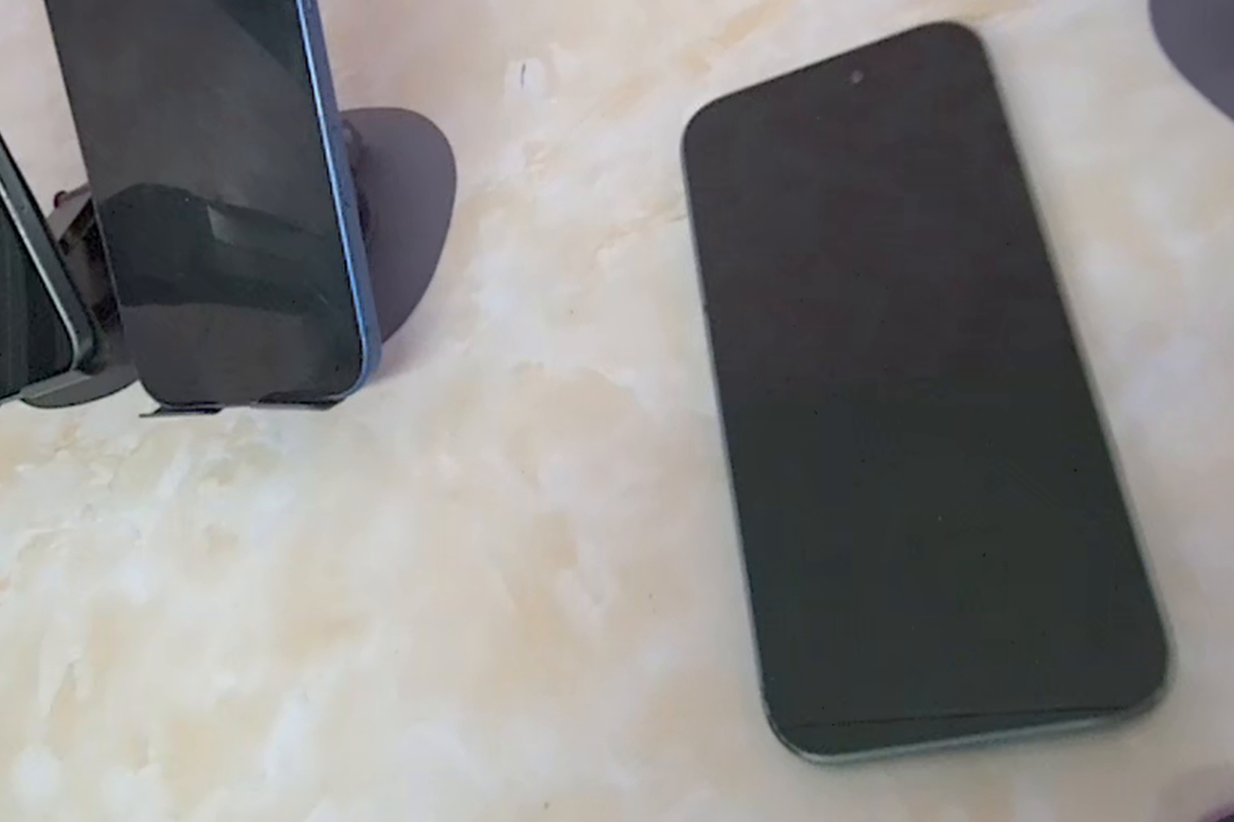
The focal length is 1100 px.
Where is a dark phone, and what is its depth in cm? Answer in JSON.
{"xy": [947, 571], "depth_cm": 20.5}
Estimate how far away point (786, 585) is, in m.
0.216
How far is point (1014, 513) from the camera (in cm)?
20.3
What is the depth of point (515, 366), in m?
0.273
